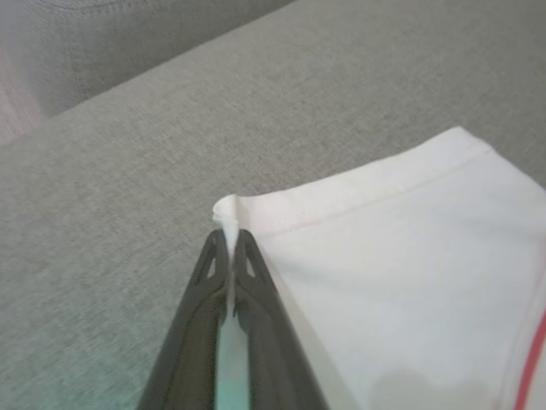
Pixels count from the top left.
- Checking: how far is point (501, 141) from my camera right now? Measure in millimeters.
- About 157 millimeters from the camera.
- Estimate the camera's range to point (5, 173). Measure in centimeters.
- I'd estimate 12.2 centimeters.
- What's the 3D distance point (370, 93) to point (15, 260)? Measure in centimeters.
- Looks like 18.1 centimeters.
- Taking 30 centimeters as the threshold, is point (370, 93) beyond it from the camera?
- Nope.
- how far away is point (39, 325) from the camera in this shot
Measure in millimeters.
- 92 millimeters from the camera.
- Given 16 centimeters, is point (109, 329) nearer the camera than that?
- Yep.
